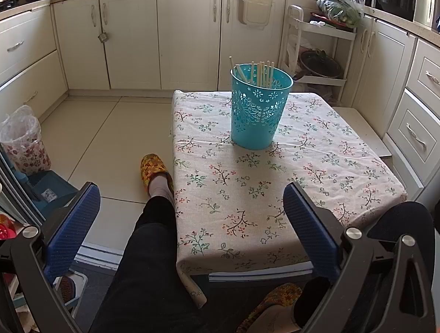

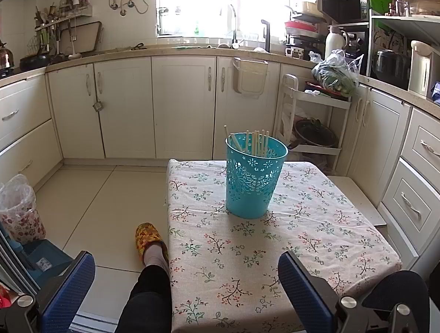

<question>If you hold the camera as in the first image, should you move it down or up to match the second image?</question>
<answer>up</answer>
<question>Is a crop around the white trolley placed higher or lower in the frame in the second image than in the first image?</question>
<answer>lower</answer>
